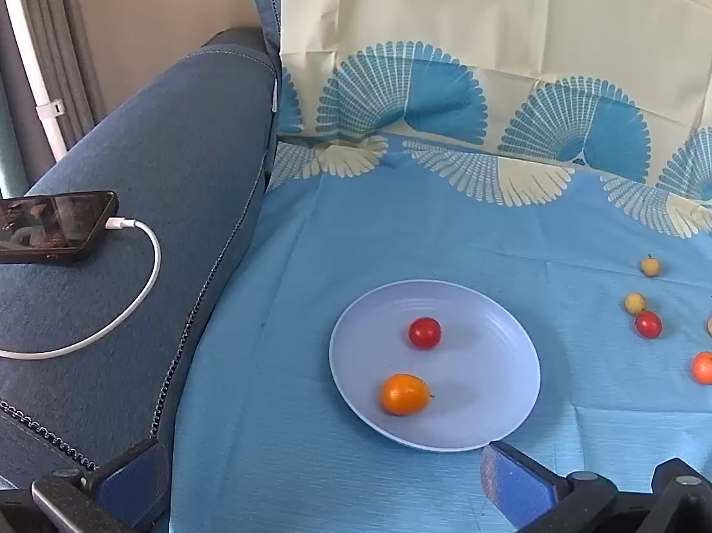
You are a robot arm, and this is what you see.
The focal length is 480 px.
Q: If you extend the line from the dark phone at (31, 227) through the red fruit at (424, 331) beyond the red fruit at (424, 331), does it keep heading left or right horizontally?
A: right
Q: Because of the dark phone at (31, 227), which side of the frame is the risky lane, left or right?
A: left
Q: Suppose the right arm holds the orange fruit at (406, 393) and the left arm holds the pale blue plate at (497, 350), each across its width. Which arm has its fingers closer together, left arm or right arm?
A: right arm
